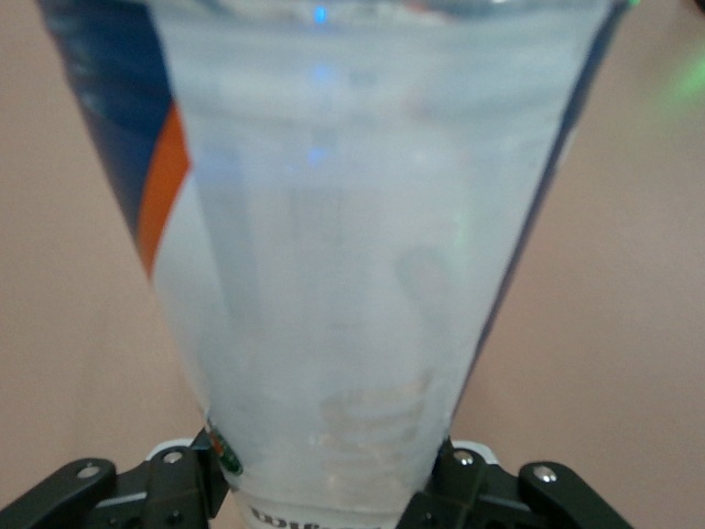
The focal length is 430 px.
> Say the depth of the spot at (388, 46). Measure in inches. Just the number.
2.9
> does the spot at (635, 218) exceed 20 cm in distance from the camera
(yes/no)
Yes
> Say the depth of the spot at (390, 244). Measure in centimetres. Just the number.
8.1
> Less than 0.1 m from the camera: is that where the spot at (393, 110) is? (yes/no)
Yes
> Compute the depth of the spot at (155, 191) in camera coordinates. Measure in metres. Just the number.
0.084
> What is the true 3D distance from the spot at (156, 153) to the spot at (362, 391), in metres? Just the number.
0.063
